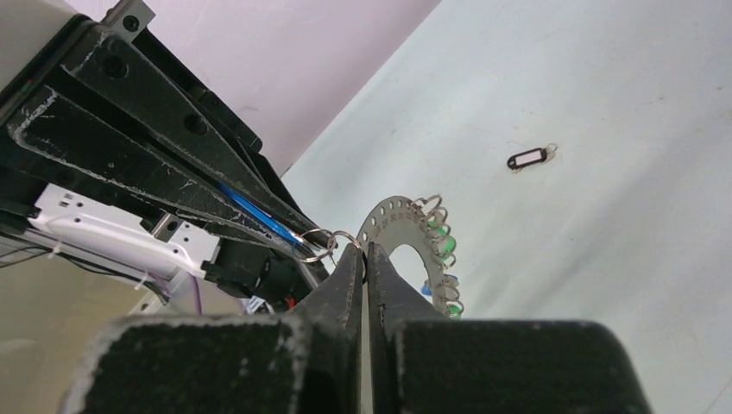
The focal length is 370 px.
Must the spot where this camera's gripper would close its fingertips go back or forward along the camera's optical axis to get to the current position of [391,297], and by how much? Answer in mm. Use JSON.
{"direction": "back", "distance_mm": 60}

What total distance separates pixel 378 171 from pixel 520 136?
0.225 m

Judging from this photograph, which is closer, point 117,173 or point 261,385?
point 261,385

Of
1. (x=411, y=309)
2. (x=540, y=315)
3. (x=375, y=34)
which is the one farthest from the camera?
(x=375, y=34)

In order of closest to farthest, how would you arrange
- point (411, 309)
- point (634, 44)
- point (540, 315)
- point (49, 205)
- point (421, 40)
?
1. point (411, 309)
2. point (540, 315)
3. point (49, 205)
4. point (634, 44)
5. point (421, 40)

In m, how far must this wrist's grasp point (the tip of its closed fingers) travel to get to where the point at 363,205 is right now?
0.444

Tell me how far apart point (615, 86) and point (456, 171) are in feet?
0.712

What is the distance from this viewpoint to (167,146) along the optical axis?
148 mm

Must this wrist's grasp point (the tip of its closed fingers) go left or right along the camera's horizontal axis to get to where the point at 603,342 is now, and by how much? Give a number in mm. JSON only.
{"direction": "right", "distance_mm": 22}

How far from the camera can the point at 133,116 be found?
0.455 ft

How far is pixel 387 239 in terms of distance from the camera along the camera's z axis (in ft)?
0.623

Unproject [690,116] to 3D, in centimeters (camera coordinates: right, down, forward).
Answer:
(33.9, -9.7, 38.6)

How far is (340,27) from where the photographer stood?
74.5 cm

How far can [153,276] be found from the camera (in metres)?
0.781

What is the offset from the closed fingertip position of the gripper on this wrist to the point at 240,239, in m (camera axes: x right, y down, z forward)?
(-0.067, -0.001, 0.046)

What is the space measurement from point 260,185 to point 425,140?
18.04 inches

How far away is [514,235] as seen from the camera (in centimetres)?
43.1

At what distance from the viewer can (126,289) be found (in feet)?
2.807

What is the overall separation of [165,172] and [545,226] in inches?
15.32

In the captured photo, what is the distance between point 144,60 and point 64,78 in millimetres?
27

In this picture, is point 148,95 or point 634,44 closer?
point 148,95

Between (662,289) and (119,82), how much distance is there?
422 mm

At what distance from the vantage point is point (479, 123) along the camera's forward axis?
54.1cm

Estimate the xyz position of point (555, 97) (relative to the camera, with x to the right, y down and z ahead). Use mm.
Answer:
(248, -147, 490)

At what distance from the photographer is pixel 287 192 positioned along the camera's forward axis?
200mm

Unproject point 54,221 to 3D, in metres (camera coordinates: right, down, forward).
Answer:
(-0.350, 0.014, 0.409)
